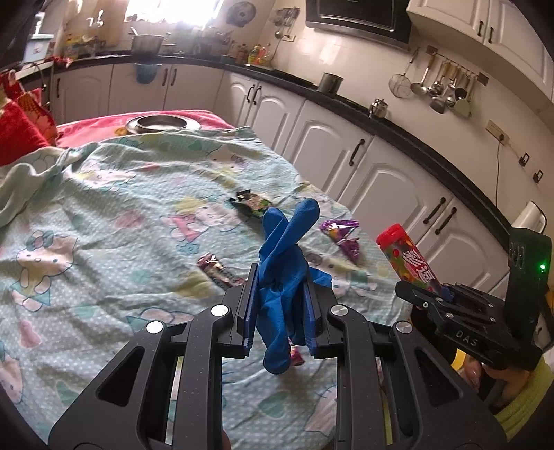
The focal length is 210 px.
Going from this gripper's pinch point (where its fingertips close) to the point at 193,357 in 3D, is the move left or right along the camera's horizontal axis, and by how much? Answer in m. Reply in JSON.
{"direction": "left", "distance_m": 0.024}

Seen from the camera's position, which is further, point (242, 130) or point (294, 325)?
point (242, 130)

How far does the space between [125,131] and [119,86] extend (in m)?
0.989

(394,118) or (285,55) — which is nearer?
(394,118)

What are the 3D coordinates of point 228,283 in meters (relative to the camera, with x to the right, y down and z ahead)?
(-0.048, 0.062, 0.201)

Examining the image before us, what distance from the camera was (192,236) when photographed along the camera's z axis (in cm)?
24.3

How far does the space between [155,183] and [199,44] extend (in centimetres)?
187.7

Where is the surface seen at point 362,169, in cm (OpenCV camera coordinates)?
(35.0, -20.9, 81.2)

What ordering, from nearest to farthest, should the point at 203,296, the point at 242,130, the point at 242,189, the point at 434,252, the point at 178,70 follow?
the point at 203,296
the point at 242,189
the point at 242,130
the point at 434,252
the point at 178,70

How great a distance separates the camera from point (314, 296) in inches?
3.31

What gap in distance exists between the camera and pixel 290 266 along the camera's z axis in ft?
0.347

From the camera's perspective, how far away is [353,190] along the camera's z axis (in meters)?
0.864

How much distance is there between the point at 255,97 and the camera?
114.2 cm

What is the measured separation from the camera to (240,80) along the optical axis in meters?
1.190

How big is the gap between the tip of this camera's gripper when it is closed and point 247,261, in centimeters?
12.1

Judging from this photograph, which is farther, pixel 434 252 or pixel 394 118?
pixel 394 118

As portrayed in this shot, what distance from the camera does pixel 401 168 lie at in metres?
0.689

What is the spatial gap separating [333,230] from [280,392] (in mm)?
250

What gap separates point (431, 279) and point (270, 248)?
6.54 inches

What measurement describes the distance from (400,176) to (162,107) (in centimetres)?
147.1

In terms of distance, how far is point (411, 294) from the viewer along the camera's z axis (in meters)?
0.159

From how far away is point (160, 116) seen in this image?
462 mm

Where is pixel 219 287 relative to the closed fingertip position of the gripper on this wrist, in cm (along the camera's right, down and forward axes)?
(-5.7, 3.2, 7.0)

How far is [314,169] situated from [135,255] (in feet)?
2.972

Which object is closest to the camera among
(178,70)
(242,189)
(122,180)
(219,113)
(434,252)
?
(122,180)

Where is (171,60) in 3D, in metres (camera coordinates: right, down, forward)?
(-0.683, -1.044, 0.968)

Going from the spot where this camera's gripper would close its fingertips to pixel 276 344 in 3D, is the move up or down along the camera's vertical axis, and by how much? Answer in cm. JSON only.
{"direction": "down", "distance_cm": 1.9}
